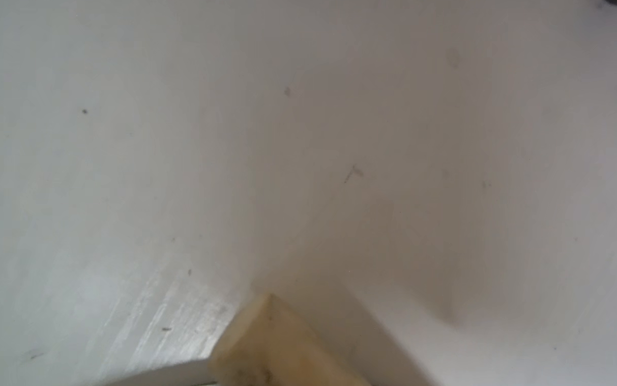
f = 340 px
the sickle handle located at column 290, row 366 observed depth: 3.1 in
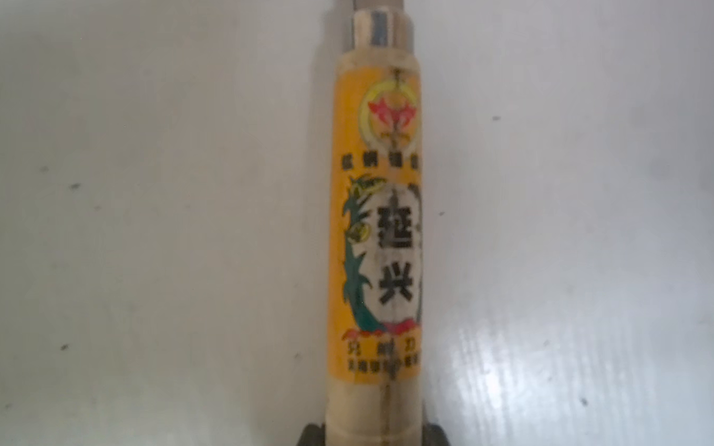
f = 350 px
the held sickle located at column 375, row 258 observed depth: 2.8 in
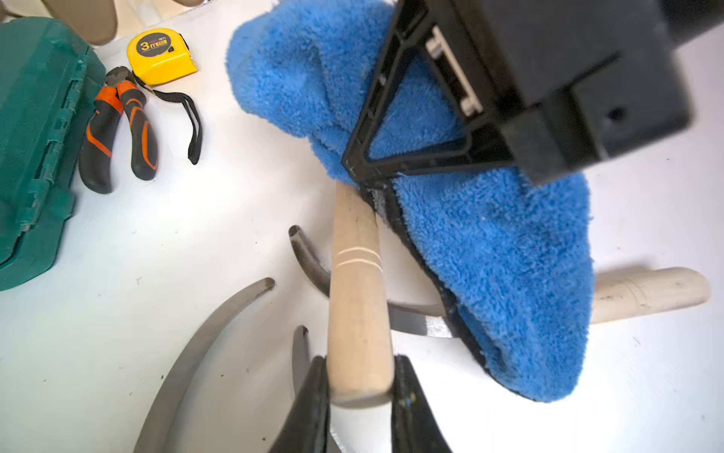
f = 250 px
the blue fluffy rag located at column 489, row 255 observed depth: 4.4 in
